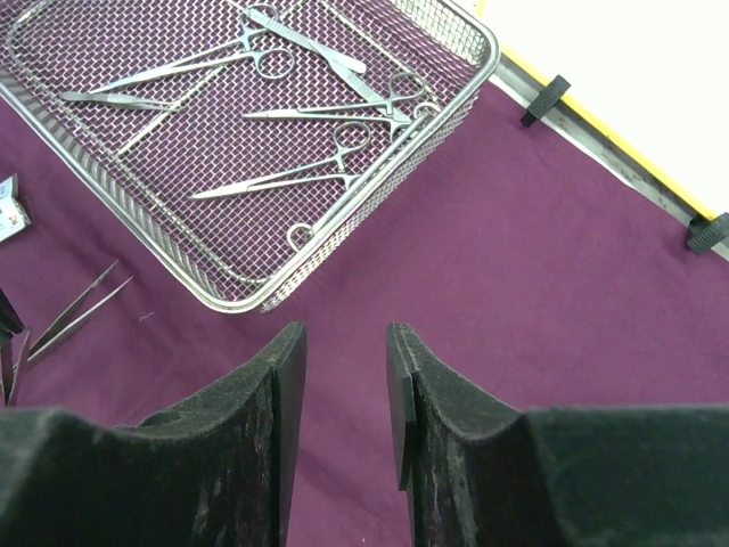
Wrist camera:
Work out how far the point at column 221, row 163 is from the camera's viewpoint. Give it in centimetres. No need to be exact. 33 centimetres
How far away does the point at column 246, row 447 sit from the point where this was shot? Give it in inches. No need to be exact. 3 inches
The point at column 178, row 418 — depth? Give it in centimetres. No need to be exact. 7 centimetres
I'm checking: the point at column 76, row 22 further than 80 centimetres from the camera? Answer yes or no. no
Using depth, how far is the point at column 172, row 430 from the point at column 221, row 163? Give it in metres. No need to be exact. 0.30 metres
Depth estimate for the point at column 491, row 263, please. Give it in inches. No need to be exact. 13 inches
